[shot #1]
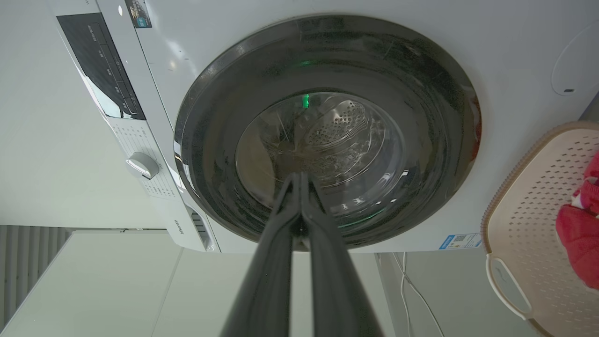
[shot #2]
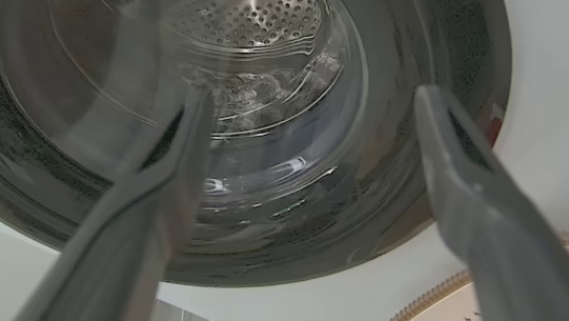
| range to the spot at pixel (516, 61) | 41 centimetres |
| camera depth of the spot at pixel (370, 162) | 47 centimetres |
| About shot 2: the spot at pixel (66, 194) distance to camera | 52 centimetres |
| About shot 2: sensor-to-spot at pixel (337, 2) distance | 37 centimetres |
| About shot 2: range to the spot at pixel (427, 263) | 61 centimetres |
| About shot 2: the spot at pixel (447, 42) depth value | 36 centimetres |
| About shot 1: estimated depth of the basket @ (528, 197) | 41 centimetres |
